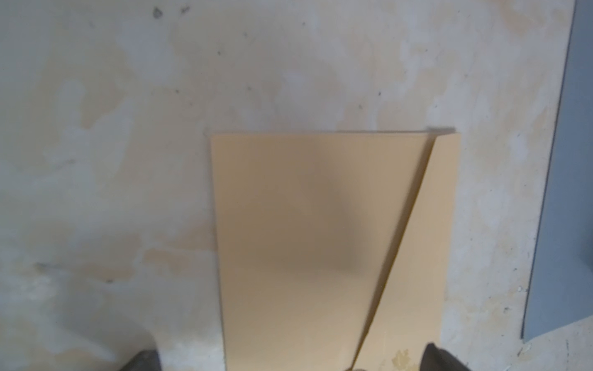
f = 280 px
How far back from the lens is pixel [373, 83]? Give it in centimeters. 11.0cm
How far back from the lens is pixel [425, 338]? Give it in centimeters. 14.2cm
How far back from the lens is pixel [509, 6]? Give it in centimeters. 13.2cm
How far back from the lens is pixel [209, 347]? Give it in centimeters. 9.6cm
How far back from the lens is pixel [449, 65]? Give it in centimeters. 12.4cm
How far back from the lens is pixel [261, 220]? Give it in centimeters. 9.8cm
